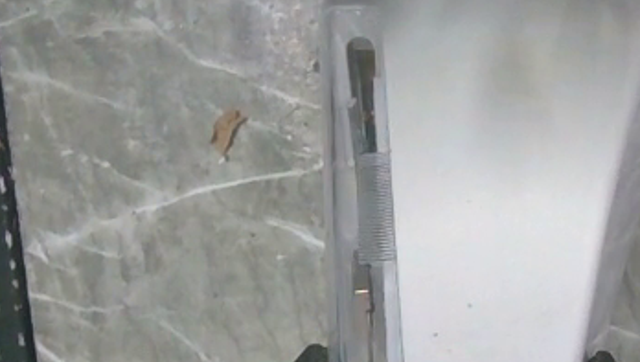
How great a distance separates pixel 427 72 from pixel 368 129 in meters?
0.023

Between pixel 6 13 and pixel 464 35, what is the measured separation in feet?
0.742

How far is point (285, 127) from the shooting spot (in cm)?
33.0

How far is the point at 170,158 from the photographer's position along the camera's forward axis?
342 millimetres

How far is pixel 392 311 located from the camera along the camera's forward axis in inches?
5.48

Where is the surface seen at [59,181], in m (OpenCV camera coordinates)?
(-0.102, 0.001, 0.354)

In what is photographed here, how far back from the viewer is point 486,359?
130mm

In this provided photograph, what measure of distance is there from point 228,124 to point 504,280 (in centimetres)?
21.0

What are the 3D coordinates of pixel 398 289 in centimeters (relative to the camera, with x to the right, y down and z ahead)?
(1.4, 1.9, 14.2)

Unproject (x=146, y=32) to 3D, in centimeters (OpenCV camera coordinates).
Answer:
(-6.6, -5.8, 34.6)

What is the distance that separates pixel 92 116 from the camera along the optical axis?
351 mm

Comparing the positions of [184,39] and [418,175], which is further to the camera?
[184,39]

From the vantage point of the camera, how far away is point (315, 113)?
0.327 metres

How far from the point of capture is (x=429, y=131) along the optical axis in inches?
6.96

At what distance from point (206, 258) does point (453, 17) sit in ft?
0.552

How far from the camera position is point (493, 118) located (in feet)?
0.584

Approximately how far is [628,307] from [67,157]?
0.765 ft

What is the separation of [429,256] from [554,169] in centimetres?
3.8

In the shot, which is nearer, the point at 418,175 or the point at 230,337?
the point at 418,175

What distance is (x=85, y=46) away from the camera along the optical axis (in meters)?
0.352
